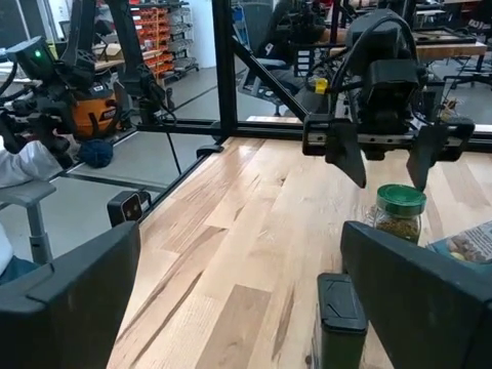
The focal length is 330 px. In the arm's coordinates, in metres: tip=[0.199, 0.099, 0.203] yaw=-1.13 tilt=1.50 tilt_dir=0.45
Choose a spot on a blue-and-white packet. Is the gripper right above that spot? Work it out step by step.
Blue-and-white packet: at (491, 240)
Going straight down, the gripper lands: below the image
Gap right in the image ≈ 0.288 m
Gap up in the image ≈ 0.220 m
Image right, in the arm's axes = (cos(yaw), sin(yaw)) = (cos(-1.13), sin(-1.13)) = (0.427, -0.904)
Image up, in the arm's axes = (-sin(yaw), cos(yaw)) = (0.904, 0.427)
Move = gap right × image right + gap up × image up = 0.288 × (0.427, -0.904) + 0.220 × (0.904, 0.427) = (0.322, -0.166) m
New position = tip + move = (0.199, 0.099) + (0.322, -0.166) = (0.521, -0.067) m
Distance to move = √(0.322² + (-0.166)²) = 0.362 m
Lined up (within 0.02 m)? 0.362 ≥ 0.02, so no
